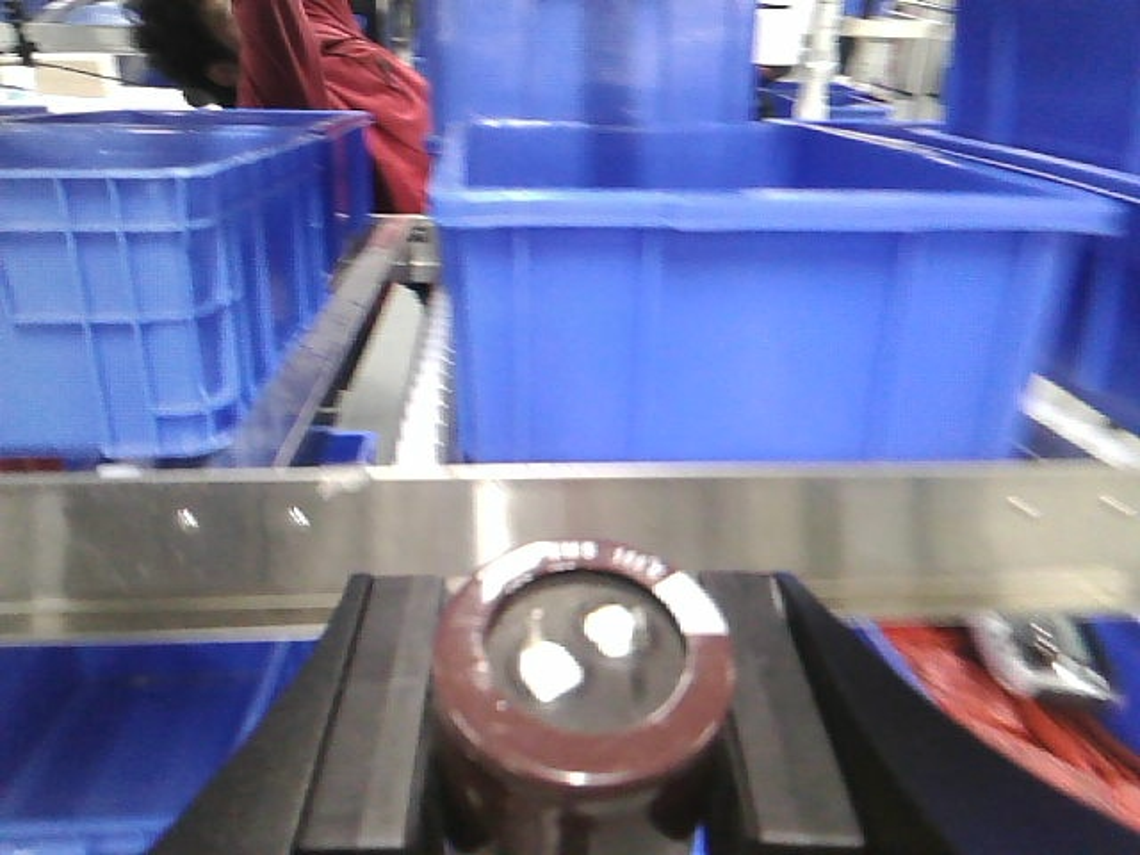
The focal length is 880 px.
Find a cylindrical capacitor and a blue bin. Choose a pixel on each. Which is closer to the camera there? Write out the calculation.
Cylindrical capacitor: pixel (583, 675), depth ≈ 9.0 cm
Blue bin: pixel (761, 289), depth ≈ 47.8 cm
Depths: 9.0 < 47.8
Closer: cylindrical capacitor
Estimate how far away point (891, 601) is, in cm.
52.5
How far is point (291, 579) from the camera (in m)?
0.501
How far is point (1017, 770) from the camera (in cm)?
7.4
